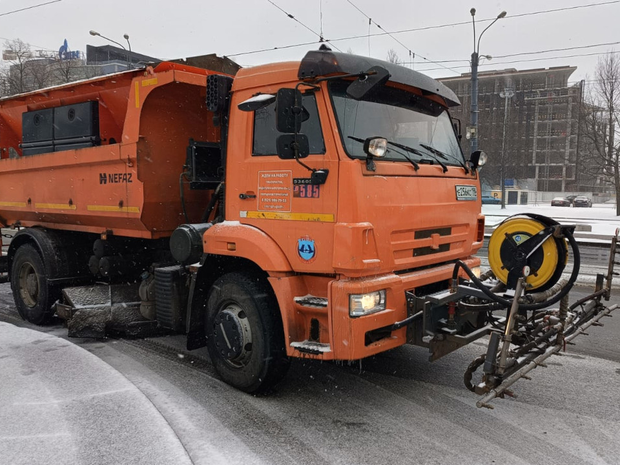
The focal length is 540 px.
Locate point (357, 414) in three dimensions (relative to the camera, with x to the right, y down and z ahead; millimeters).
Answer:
(364, 1394, 4086)

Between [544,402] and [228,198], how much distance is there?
3.08 meters

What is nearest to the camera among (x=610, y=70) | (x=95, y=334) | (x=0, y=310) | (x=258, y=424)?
(x=258, y=424)

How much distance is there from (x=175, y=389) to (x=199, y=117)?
2.75m

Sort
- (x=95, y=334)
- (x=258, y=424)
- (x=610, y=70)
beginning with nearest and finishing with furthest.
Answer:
(x=258, y=424) < (x=95, y=334) < (x=610, y=70)

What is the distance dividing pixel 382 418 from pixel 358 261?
1.24 meters

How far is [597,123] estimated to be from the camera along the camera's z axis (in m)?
33.0

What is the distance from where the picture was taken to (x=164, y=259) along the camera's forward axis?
5.98 metres

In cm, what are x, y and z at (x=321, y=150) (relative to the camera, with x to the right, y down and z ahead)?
(9, -61, 399)

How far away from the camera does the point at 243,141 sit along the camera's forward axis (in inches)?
178

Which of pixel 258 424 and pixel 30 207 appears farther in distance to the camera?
pixel 30 207

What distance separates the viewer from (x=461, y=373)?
4.90 m

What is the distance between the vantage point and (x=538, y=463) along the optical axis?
3285 millimetres

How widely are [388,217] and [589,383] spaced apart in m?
2.42

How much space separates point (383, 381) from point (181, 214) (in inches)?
107

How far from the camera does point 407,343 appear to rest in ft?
13.6

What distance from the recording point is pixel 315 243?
13.0 feet

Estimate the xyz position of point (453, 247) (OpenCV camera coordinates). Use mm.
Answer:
(1285, 130, 4765)

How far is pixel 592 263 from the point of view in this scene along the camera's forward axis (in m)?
11.6

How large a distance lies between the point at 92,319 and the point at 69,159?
184cm

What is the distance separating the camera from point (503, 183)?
135 ft

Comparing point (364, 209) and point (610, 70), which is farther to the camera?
point (610, 70)

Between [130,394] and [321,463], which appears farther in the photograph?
[130,394]
